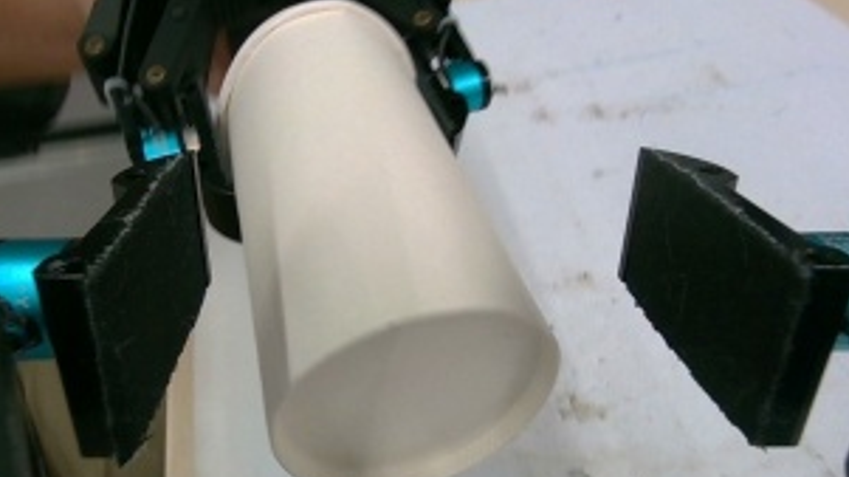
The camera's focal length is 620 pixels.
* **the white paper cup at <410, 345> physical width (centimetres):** 4
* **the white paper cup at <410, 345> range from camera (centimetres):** 9
